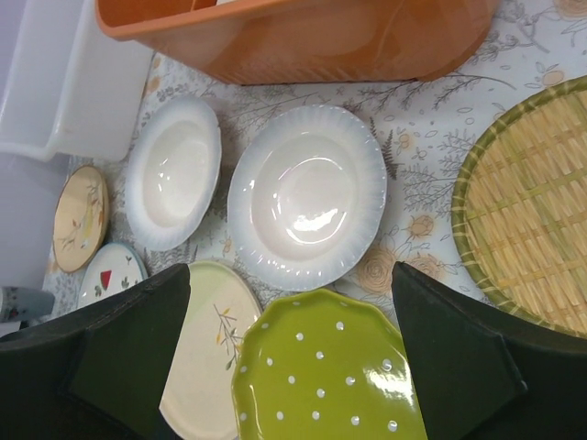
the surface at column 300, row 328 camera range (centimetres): 34.2
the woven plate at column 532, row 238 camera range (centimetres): 25.1
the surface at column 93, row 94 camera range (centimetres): 53.1
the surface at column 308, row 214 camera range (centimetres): 36.9
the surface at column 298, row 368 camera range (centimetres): 33.7
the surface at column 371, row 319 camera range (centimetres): 30.7
